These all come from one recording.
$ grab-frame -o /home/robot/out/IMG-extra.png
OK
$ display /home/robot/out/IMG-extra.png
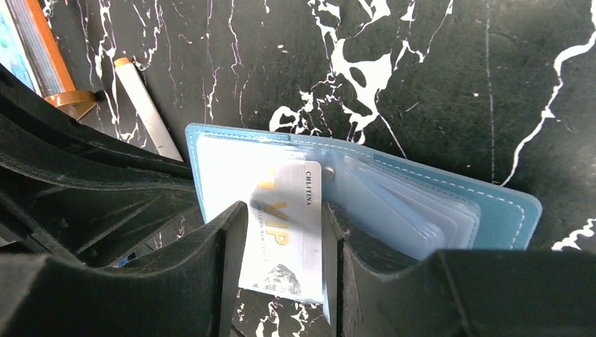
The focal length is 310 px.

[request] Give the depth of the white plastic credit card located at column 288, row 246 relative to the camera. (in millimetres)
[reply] 161
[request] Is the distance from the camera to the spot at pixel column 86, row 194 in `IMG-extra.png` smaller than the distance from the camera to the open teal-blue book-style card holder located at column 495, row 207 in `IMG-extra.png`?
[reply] No
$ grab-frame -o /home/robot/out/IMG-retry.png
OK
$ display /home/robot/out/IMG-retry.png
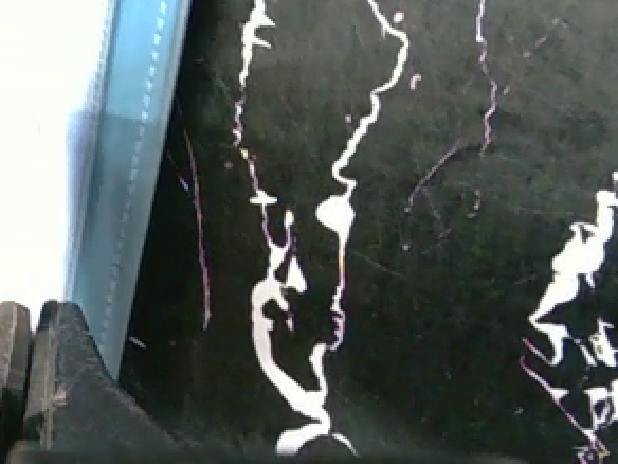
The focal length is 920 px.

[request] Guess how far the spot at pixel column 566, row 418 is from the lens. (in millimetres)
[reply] 164
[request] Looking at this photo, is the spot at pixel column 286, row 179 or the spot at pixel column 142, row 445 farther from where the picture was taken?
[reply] spot at pixel column 286, row 179
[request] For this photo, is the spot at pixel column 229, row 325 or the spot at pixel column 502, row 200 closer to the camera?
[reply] spot at pixel column 502, row 200
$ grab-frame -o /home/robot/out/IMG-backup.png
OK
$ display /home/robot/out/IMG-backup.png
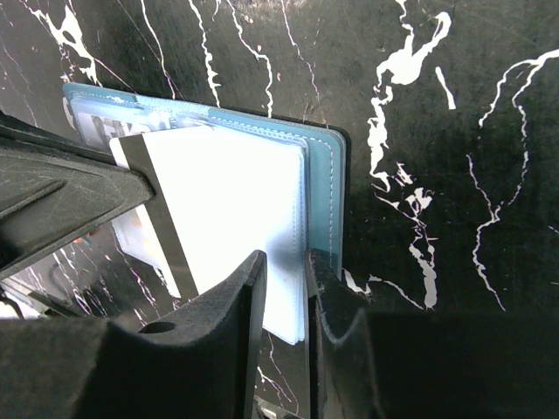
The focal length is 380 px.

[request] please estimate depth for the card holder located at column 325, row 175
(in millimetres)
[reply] 130
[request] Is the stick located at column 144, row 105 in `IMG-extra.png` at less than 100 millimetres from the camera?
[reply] No
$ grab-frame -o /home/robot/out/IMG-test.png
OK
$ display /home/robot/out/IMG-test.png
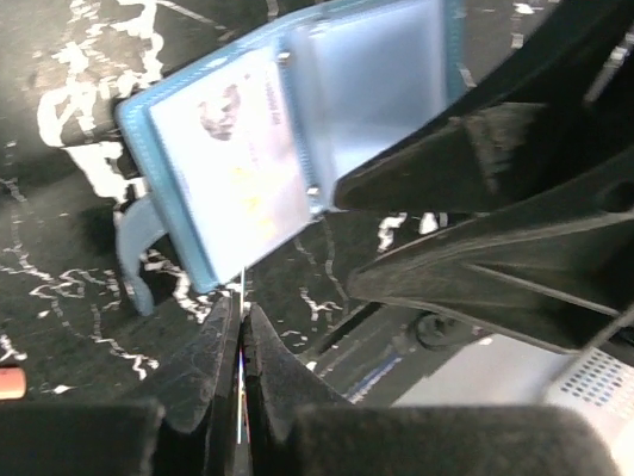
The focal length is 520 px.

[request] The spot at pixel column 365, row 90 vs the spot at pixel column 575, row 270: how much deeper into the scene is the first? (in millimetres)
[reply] 83
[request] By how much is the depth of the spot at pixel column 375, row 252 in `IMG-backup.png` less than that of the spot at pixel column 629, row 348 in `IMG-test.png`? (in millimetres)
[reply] 236
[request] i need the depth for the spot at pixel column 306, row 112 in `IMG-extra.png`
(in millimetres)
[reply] 147
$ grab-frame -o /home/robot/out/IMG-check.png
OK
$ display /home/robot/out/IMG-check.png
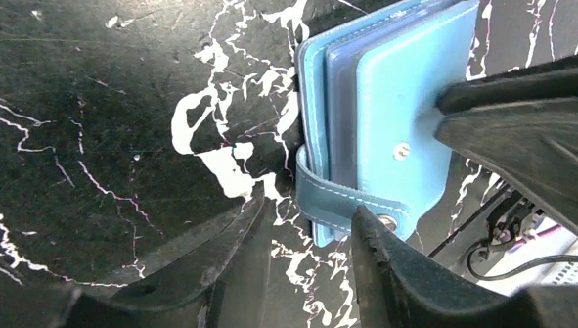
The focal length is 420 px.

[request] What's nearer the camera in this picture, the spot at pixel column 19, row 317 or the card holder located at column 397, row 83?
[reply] spot at pixel column 19, row 317
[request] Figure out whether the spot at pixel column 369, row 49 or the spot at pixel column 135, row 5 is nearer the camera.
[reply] spot at pixel column 135, row 5
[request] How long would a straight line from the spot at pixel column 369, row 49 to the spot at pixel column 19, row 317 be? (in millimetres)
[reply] 119
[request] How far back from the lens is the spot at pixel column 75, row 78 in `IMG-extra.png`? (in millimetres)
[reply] 315
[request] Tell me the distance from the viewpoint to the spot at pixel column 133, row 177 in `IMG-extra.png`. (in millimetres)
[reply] 150
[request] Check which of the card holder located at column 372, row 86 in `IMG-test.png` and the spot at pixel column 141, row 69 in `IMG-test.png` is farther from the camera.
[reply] card holder located at column 372, row 86 in `IMG-test.png`
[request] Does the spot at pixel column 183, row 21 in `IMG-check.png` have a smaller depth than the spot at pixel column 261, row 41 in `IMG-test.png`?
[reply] Yes
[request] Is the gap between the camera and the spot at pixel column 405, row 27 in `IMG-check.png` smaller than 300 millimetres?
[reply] Yes
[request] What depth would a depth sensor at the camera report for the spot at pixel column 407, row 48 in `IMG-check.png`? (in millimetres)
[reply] 138
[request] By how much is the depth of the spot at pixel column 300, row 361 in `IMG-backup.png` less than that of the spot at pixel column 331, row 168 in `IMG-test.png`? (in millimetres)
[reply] 56
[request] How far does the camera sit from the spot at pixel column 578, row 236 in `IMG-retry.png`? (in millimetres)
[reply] 156
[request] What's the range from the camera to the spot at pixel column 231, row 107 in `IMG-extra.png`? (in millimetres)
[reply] 179
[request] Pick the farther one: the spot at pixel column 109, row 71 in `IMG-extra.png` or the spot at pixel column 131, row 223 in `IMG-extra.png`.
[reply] spot at pixel column 109, row 71 in `IMG-extra.png`
